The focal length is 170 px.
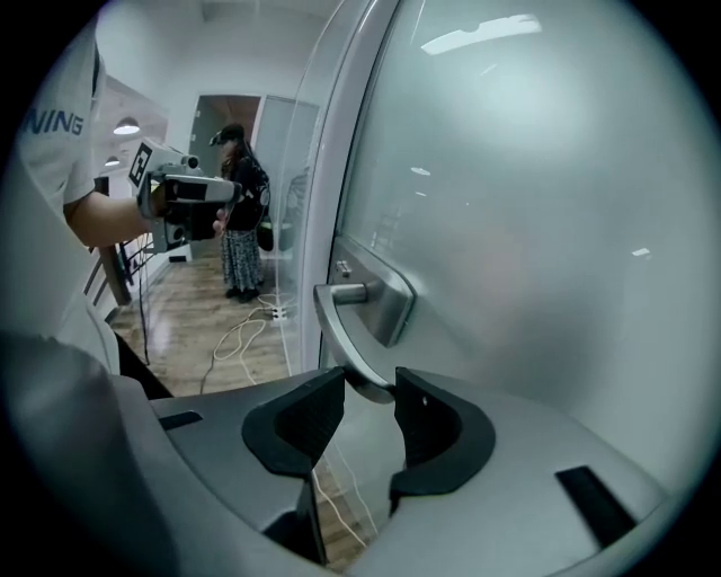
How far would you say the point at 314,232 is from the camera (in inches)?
8.84

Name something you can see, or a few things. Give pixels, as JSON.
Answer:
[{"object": "person", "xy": [238, 214]}, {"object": "frosted glass door", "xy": [540, 203]}]

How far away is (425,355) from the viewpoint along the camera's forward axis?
13.0 cm

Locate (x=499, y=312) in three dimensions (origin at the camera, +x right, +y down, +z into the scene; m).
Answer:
(0.077, 0.015, 0.082)

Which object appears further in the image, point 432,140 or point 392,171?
point 392,171

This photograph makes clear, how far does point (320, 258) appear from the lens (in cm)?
23.9

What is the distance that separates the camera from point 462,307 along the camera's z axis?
0.337 ft

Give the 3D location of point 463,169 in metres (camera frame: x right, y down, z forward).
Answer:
(0.068, -0.080, 0.093)

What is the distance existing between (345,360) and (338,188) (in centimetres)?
20.7

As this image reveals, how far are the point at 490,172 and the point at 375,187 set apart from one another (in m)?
0.121

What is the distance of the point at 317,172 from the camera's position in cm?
19.6

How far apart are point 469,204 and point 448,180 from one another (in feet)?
0.086

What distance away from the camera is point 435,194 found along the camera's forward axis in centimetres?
11.5

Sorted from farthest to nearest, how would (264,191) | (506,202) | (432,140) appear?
1. (264,191)
2. (432,140)
3. (506,202)

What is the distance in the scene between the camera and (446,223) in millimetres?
110

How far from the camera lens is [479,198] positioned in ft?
0.288

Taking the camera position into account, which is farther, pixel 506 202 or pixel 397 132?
pixel 397 132
